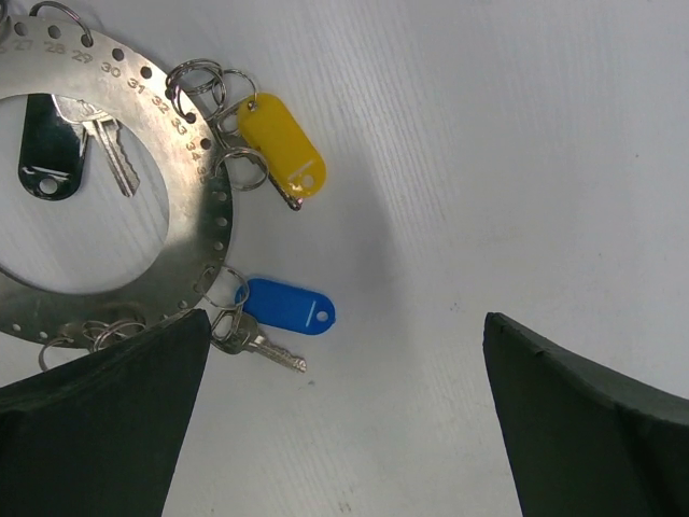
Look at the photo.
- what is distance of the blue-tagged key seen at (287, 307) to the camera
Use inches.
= 8.9
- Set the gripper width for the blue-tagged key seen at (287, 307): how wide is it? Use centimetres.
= 2.2
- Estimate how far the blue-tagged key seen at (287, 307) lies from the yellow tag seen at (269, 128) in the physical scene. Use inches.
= 3.3
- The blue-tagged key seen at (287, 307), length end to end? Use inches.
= 1.7
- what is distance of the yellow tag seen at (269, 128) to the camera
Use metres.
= 0.199
